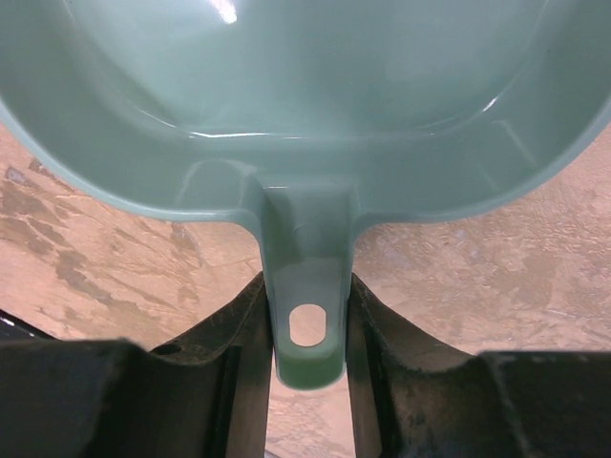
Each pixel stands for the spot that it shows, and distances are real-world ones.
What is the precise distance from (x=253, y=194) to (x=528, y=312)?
0.146 metres

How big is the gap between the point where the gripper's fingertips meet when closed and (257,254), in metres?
0.032

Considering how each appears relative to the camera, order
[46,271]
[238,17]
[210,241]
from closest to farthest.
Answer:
1. [238,17]
2. [210,241]
3. [46,271]

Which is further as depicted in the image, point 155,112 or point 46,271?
point 46,271

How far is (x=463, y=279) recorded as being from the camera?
16.5 centimetres

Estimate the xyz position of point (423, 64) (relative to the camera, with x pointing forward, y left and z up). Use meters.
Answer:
(0.107, -0.032, 0.049)

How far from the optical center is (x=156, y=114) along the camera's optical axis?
119mm

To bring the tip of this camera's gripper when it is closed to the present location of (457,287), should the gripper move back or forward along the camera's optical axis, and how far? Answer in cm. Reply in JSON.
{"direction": "forward", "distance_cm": 1.9}

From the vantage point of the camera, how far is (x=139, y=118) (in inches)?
4.61

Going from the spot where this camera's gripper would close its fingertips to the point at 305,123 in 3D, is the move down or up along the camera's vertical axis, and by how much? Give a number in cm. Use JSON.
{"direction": "up", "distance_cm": 5.3}

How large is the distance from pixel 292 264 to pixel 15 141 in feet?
0.383

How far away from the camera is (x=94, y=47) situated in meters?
0.106

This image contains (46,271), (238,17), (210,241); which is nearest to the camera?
(238,17)

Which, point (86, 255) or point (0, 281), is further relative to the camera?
point (0, 281)

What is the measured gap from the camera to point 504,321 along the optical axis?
0.598ft

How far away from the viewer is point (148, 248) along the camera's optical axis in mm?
175

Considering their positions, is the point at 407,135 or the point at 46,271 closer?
the point at 407,135

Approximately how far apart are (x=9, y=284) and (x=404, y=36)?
24.2 centimetres

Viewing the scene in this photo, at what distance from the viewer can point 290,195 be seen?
106 millimetres

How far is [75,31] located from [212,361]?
99 millimetres

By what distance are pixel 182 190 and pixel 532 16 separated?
0.104m

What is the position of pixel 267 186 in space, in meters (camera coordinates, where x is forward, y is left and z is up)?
(0.106, 0.013, 0.014)

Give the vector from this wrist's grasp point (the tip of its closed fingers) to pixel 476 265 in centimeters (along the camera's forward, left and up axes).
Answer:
(0.8, -7.0, 0.5)

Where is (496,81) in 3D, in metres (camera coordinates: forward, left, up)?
(0.108, -0.053, 0.044)

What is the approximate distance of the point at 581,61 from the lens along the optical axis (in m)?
0.090

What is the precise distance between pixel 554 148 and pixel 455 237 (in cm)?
5.9

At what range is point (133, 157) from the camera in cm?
10.9
